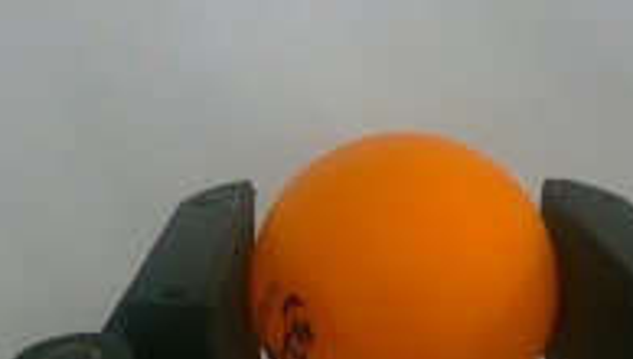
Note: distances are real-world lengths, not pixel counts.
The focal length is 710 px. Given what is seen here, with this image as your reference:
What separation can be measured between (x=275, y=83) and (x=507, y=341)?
9.7 cm

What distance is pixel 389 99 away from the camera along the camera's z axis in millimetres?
159

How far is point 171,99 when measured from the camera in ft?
0.539

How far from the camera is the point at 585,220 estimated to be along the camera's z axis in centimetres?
8.9

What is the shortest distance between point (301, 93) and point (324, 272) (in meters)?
0.086

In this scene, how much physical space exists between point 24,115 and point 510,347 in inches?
5.08

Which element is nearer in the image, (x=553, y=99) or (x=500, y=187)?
(x=500, y=187)

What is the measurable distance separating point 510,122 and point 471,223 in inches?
3.17

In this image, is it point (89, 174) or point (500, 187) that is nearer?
point (500, 187)

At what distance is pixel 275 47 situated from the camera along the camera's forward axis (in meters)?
0.163

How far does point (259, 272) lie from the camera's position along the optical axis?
90 mm

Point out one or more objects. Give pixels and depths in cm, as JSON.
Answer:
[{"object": "orange ball", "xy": [402, 285], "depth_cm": 7.7}]

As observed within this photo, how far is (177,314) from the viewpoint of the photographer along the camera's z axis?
7.3cm

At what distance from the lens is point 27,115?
0.167m

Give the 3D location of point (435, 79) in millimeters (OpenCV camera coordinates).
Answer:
(27, -22, 159)

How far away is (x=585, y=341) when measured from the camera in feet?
0.279

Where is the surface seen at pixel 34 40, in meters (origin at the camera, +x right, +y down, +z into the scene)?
(-0.064, -0.031, 0.169)
